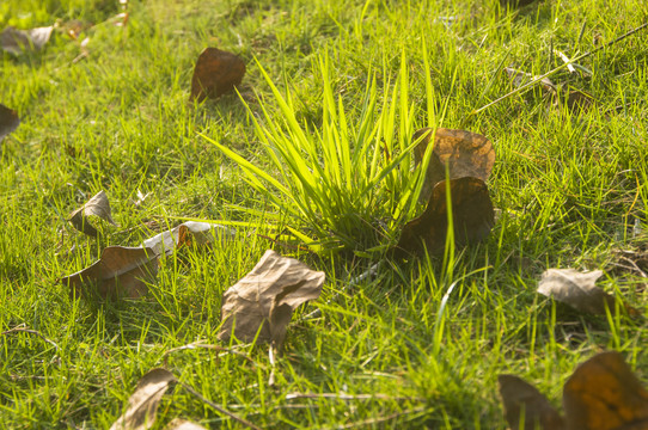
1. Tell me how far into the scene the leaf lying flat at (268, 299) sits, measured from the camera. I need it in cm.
80.6 cm.
